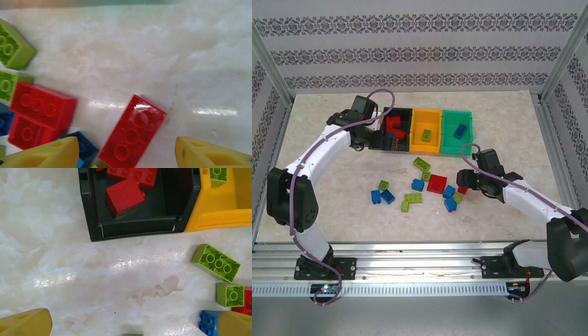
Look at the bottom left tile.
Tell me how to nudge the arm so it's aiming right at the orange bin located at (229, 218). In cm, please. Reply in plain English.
The in-plane displacement between the gripper axis and the orange bin located at (229, 218) amounts to 12.6 cm to the right and 2.2 cm up.

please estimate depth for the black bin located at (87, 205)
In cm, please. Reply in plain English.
From the viewpoint of this photo, the black bin located at (87, 205) is 16.0 cm away.

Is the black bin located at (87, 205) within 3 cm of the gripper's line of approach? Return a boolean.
False

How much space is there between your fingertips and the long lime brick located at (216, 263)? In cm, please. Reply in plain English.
Right now, the long lime brick located at (216, 263) is 20.0 cm from the gripper tips.

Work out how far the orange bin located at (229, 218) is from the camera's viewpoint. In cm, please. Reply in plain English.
The camera sees the orange bin located at (229, 218) at a depth of 22.0 cm.

